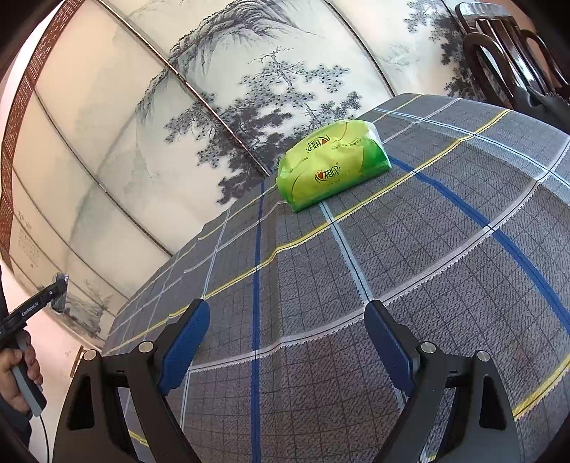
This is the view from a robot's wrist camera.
[INFO] the surface at (231, 233) distance from viewpoint: 15.4 inches
[INFO] the surface at (159, 215) z distance from camera: 26.9 inches
[INFO] nearer the camera, the surface at (149, 199) or the surface at (198, 103): The surface at (198, 103)
[INFO] measured depth of the surface at (397, 75): 19.2 inches
[INFO] farther from viewpoint the surface at (214, 337) vs the surface at (340, 196): The surface at (340, 196)
[INFO] 3D dist the surface at (397, 75) to the surface at (340, 196): 24.2 inches
